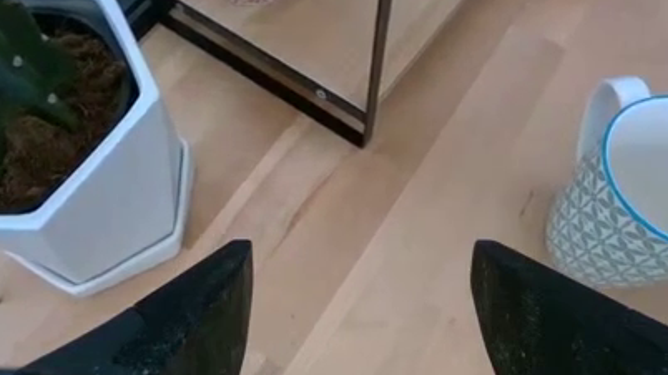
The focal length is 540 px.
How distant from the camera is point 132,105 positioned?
0.24m

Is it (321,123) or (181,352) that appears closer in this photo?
(181,352)

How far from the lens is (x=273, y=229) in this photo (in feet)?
1.17

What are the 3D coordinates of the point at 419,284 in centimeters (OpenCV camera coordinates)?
(5.3, 6.1, 34.4)

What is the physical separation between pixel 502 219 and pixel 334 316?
0.424ft

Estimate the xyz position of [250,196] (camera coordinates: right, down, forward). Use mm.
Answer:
(-58, 6, 367)

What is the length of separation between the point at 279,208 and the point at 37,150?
16.6 centimetres

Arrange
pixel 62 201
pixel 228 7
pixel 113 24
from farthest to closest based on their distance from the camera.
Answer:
pixel 228 7 > pixel 113 24 > pixel 62 201

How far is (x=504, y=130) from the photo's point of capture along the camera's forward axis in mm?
394

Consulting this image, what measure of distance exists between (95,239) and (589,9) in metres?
0.41

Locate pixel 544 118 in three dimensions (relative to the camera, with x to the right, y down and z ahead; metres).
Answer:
(0.154, -0.051, 0.399)

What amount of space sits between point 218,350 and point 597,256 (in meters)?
0.27

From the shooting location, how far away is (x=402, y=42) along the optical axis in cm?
36.8

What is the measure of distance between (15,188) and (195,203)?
5.50 inches

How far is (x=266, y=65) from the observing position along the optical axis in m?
0.38

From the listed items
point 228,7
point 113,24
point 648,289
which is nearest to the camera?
point 113,24

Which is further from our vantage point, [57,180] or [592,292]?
[57,180]

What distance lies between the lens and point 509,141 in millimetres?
390

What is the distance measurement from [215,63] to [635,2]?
1.151ft

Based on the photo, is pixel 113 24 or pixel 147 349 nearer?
pixel 147 349

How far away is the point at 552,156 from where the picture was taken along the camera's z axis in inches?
15.16

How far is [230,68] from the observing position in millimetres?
412

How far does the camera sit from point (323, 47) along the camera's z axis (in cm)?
36.6
